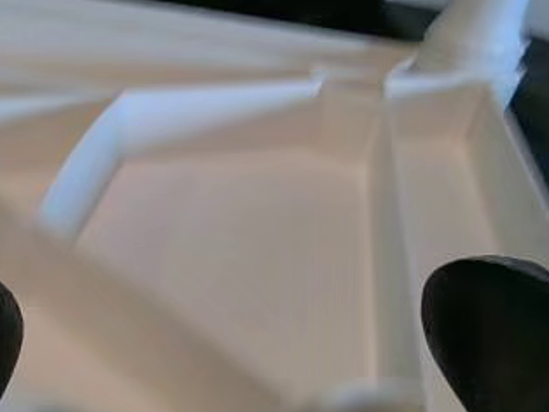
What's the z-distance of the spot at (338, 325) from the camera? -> Around 20.4 centimeters.
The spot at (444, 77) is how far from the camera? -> 33.6 centimeters, roughly.
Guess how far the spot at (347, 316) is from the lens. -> Approximately 20.9 centimeters.
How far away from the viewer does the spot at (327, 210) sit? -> About 27.2 centimeters from the camera.
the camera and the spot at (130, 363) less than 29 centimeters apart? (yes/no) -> Yes.
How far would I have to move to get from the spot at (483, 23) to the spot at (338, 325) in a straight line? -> ~19.2 centimeters
